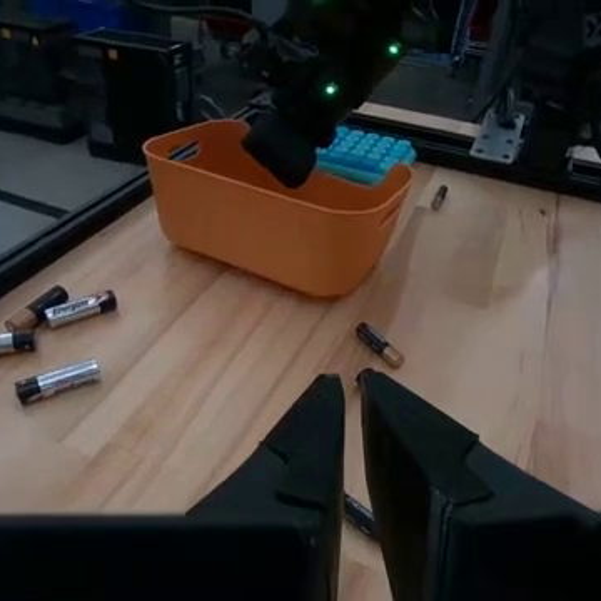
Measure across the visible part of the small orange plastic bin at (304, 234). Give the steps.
Actual size ≈ 19.4 cm
Opposite edges: (150, 174), (388, 239)
Apparent size = √((388 − 150)² + (239 − 174)²) = 247 px
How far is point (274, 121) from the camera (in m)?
0.449
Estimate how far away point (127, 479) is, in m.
0.294
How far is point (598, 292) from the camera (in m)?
0.464
